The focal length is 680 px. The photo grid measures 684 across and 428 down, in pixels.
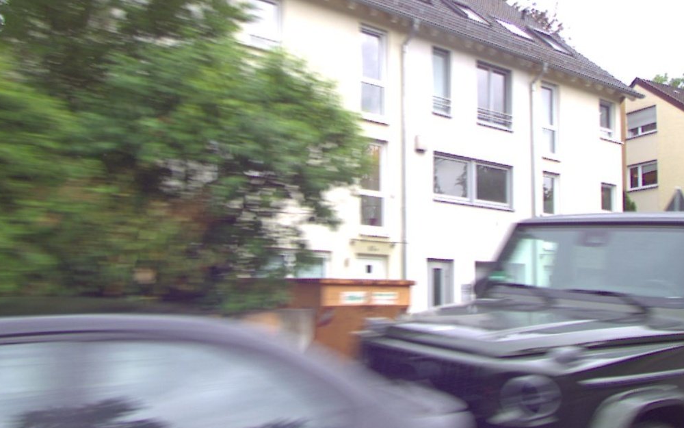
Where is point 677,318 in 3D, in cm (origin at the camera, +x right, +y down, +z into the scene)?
(191, 57, 389)

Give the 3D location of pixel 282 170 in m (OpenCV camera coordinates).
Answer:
(-0.65, -0.44, 7.39)

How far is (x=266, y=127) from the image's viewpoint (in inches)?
262

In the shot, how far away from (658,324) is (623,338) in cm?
34

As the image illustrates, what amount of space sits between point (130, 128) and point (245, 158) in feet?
4.67

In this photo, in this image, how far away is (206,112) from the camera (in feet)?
23.2

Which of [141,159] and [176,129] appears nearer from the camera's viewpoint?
[176,129]

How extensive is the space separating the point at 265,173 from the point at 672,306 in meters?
4.25

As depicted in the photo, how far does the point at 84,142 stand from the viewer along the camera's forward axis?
23.3ft

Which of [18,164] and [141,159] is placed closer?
[18,164]

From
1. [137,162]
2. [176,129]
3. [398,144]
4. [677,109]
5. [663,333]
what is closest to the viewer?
[663,333]

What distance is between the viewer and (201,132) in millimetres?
6865

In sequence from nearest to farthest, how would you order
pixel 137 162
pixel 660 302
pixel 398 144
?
pixel 660 302 → pixel 137 162 → pixel 398 144

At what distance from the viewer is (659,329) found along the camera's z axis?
147 inches

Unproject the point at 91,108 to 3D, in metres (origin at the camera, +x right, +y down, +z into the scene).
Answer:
(-2.78, -1.12, 7.60)

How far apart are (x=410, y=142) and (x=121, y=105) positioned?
11.6 m

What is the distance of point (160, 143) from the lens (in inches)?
285

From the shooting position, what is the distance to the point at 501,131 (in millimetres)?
20244

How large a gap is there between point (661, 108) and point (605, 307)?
32.8 m

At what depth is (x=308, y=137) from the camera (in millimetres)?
7274

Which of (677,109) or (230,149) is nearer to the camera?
(230,149)

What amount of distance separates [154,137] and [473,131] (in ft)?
43.5

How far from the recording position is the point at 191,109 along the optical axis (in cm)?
668
